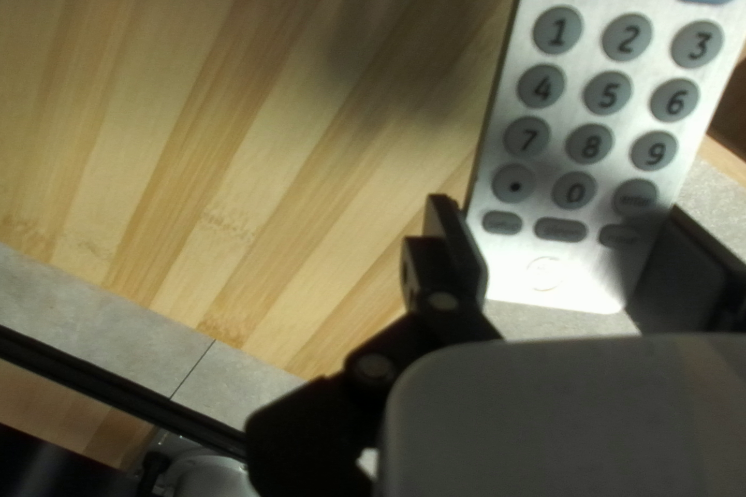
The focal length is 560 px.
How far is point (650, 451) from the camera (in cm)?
6.6
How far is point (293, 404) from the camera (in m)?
0.10
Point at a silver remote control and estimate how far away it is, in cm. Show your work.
Position in the image: (577, 160)
Endpoints: (497, 81), (703, 135)
Apparent size = √((703 − 497)² + (135 − 81)²) = 213 px
Physical size ≈ 4.8 cm
Depth = focal length × physical size ÷ apparent size = 560 × 4.8 ÷ 213 = 12.6 cm
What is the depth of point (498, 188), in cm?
13.8
